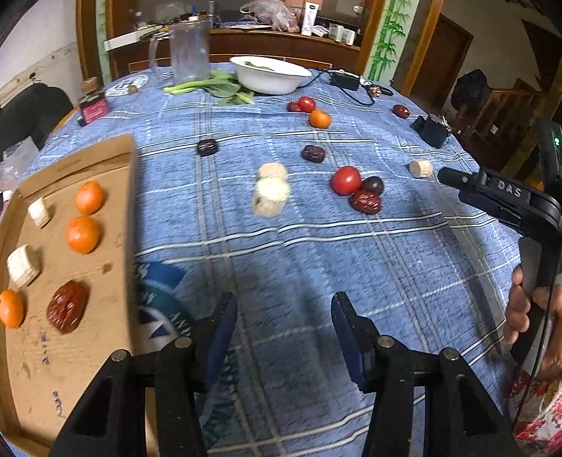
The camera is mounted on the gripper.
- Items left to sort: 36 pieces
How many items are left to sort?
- 36 pieces
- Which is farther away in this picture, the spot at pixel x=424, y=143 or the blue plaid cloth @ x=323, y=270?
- the spot at pixel x=424, y=143
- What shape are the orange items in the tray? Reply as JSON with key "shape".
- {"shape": "round"}
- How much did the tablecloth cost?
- Can't tell from the photo.
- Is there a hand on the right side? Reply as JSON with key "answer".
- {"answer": "yes"}
